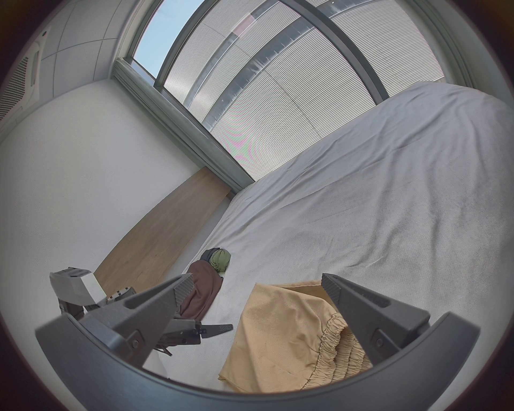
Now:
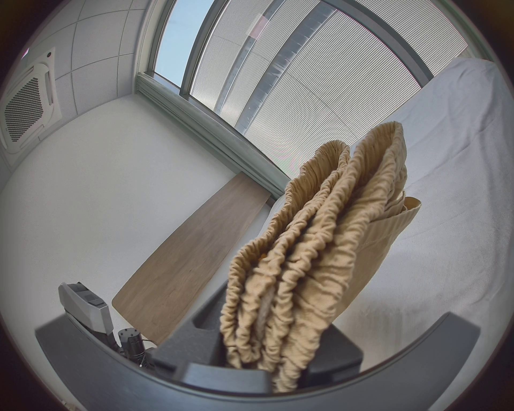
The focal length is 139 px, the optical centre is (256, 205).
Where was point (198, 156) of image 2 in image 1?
[165, 148]
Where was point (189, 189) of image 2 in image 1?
[155, 180]
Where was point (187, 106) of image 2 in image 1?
[159, 99]
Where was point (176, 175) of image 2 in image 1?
[144, 166]
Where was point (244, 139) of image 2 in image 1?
[210, 136]
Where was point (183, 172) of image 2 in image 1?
[150, 164]
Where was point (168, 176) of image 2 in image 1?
[136, 167]
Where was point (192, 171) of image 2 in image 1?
[159, 163]
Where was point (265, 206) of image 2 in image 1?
[225, 199]
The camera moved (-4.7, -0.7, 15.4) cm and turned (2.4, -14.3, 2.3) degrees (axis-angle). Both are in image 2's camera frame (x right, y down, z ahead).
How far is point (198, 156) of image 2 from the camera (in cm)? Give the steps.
Match in image 1: (165, 148)
Lens distortion: too large to triangulate
Depth by eye ≈ 131.6 cm
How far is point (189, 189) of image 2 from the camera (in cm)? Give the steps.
Match in image 1: (155, 180)
Lens distortion: too large to triangulate
Depth by eye ≈ 110.9 cm
